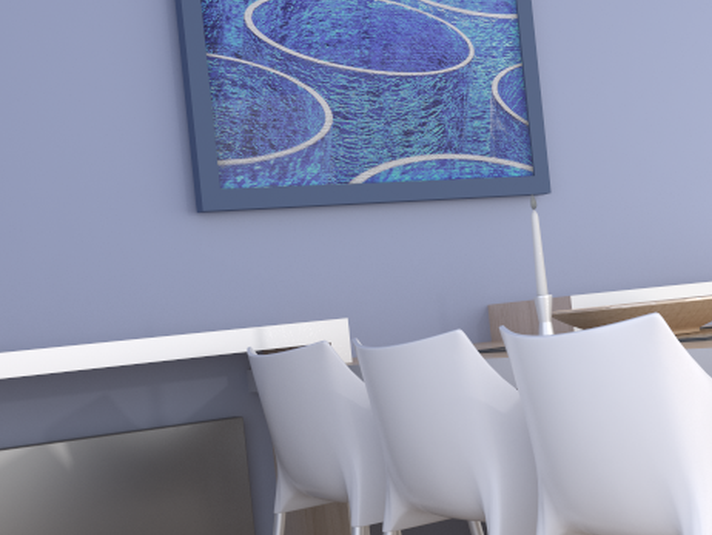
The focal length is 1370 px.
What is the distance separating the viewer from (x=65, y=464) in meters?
3.75

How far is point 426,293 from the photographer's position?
4419 millimetres

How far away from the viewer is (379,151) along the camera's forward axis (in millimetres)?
4300

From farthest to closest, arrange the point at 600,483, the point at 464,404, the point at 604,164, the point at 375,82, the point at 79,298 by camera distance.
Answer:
1. the point at 604,164
2. the point at 375,82
3. the point at 79,298
4. the point at 464,404
5. the point at 600,483

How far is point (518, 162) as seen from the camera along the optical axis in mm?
4544

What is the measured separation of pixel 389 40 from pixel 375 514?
1.79 metres

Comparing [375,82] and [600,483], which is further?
[375,82]

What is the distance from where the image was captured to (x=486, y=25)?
4.53 meters

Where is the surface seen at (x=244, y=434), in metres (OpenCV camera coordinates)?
(-0.32, 0.49, 4.00)

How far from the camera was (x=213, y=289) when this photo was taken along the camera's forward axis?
4080mm

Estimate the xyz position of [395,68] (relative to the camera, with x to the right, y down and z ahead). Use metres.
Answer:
(0.13, -0.63, 4.36)

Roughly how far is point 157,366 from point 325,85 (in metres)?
1.00

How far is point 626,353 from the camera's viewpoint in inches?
83.4

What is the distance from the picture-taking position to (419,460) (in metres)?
2.73

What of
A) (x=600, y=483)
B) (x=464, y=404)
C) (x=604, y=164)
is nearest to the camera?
(x=600, y=483)

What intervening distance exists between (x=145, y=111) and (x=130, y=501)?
3.68 ft

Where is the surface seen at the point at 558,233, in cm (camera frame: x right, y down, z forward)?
(70, -12, 468)

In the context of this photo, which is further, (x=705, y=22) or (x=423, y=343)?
(x=705, y=22)

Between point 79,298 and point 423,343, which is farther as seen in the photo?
point 79,298

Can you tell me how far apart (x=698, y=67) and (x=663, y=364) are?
3191mm

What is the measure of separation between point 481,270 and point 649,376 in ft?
7.96

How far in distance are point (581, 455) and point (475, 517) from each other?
0.52m

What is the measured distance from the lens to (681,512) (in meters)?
2.11
